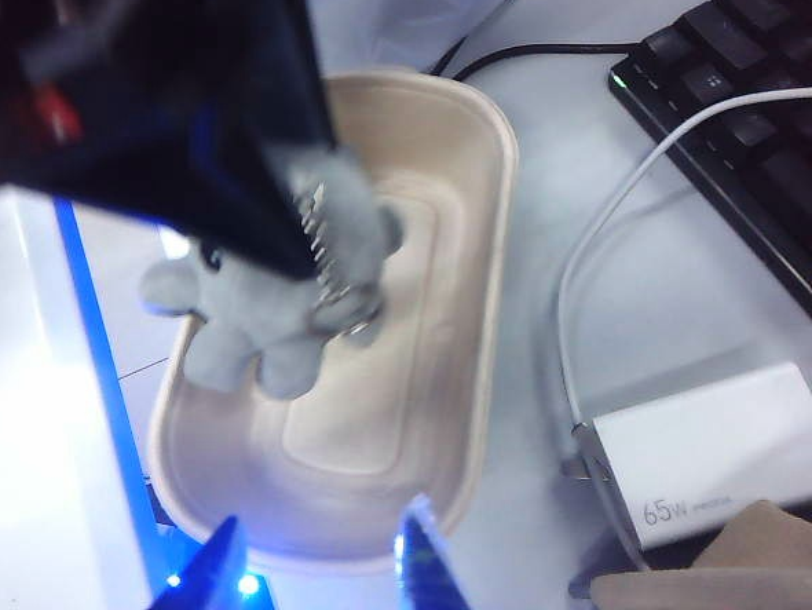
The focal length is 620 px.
Operator: In a 1x2 grid whose cells are indexed by increasing x, which cell contains the black keyboard located at [743, 41], column 0 or column 1?
1: column 0 2: column 1
Robot: 2: column 1
Operator: Does the left half of the photo contain more or less of the white power adapter than the right half?
1: more 2: less
Robot: 2: less
Operator: In an unaltered print of this photo, which half, left or right, should you tell a friend to check for the part of the black keyboard located at [743, 41]?
1: left 2: right
Robot: 2: right
